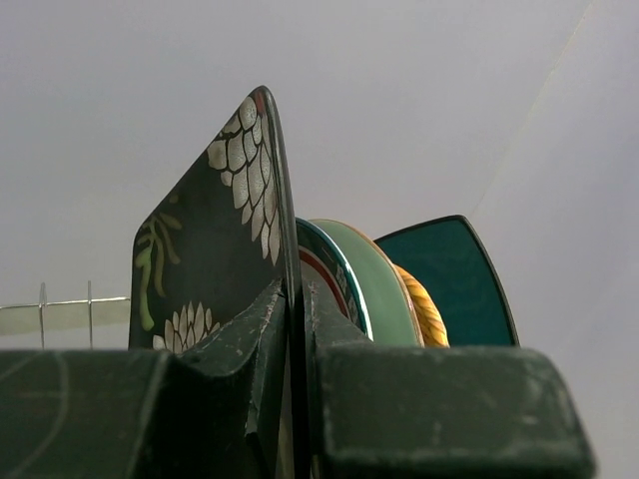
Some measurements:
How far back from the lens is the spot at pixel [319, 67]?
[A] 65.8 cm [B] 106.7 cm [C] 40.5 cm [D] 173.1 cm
C
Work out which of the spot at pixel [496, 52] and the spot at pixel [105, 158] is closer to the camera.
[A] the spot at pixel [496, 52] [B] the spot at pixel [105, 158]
B
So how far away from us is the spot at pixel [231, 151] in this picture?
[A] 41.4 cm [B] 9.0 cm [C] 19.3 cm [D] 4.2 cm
C
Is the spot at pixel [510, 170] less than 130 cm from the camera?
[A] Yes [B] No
A
